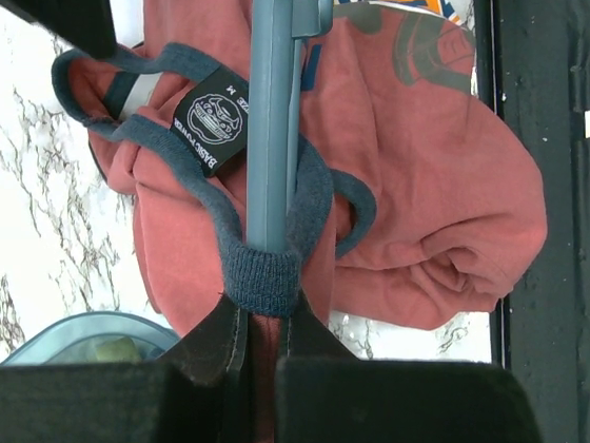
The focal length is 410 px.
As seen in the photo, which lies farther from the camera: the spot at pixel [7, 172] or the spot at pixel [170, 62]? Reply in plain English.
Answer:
The spot at pixel [7, 172] sits farther back.
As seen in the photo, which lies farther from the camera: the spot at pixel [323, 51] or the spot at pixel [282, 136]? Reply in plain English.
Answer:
The spot at pixel [323, 51] sits farther back.
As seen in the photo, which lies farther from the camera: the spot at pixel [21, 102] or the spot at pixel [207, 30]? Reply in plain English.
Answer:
The spot at pixel [21, 102] sits farther back.
